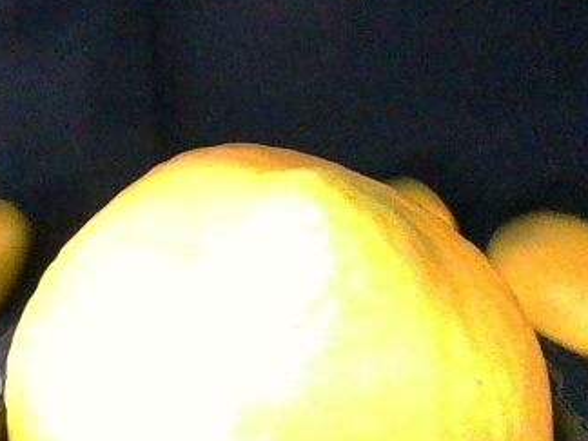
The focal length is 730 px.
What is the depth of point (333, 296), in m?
0.065
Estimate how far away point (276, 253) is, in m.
0.069
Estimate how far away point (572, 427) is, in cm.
7.9
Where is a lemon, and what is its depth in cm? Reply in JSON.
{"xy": [278, 400], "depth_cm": 6.4}
